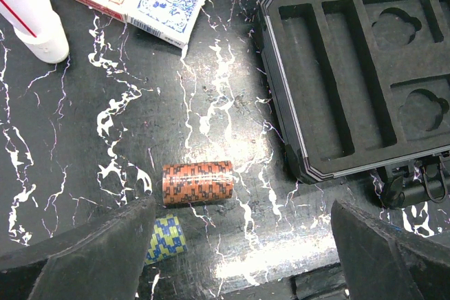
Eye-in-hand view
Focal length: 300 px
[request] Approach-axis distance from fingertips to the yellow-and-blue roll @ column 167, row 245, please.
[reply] 37 millimetres
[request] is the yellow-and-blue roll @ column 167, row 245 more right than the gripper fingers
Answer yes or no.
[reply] No
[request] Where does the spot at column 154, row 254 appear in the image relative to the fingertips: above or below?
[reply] Below
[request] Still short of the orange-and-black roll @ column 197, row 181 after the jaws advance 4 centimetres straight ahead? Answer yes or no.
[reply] Yes
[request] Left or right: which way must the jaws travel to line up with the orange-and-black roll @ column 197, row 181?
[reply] Left
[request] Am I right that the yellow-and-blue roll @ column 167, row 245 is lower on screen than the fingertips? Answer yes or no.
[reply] Yes
